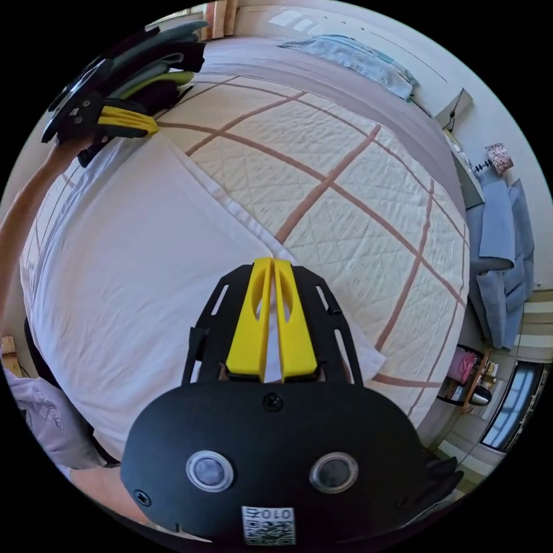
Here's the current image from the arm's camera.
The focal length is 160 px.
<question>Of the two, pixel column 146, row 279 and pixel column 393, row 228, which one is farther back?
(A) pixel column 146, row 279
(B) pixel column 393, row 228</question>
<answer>(B)</answer>
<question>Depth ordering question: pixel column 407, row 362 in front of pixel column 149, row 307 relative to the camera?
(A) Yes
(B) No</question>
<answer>(B)</answer>
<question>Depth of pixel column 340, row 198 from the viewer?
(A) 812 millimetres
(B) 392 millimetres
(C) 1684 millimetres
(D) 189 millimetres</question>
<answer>(D)</answer>
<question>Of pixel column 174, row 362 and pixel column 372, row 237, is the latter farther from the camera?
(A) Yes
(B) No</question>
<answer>(A)</answer>
